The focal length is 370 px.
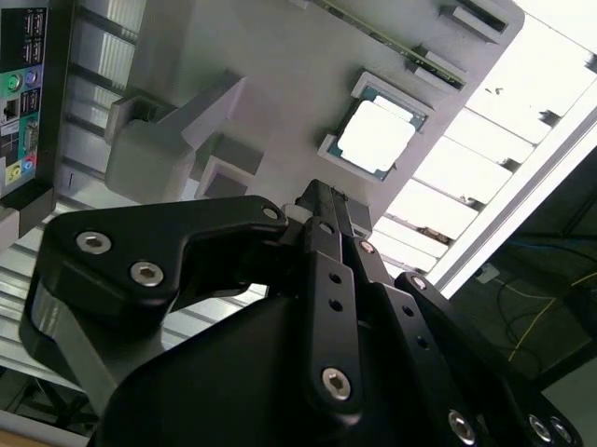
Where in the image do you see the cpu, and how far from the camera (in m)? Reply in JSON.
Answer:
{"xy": [376, 137], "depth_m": 0.254}

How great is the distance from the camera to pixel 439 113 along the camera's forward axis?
0.841 ft

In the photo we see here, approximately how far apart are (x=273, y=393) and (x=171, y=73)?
250mm

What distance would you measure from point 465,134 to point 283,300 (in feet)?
0.78

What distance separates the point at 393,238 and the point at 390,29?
0.17 m

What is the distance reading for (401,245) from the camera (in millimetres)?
325

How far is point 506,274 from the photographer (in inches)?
52.70

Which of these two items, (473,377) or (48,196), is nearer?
(473,377)

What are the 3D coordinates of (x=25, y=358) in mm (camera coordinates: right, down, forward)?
(-335, 170, 451)

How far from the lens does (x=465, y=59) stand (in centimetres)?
23.7

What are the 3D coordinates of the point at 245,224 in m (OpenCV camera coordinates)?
(-0.014, 0.001, 0.102)

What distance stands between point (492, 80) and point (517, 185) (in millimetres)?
87

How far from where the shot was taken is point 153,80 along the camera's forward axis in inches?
10.29

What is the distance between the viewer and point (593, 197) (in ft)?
3.68

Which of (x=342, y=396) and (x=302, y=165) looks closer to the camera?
(x=342, y=396)

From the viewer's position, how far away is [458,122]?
26.6 centimetres

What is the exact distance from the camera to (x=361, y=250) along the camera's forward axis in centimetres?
12.5

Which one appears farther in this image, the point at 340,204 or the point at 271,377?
the point at 340,204
